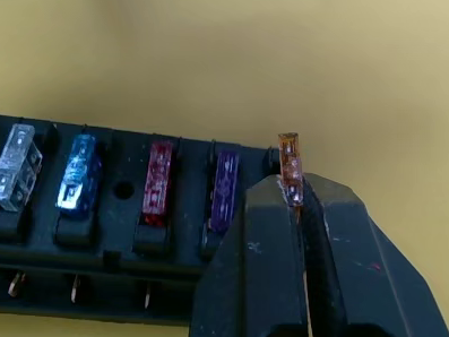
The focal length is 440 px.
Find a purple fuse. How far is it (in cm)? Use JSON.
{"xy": [227, 158], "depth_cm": 11.2}
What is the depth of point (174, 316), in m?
0.112
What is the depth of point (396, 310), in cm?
6.1
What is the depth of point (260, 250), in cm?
6.7
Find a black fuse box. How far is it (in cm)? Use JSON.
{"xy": [34, 260], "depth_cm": 10.1}
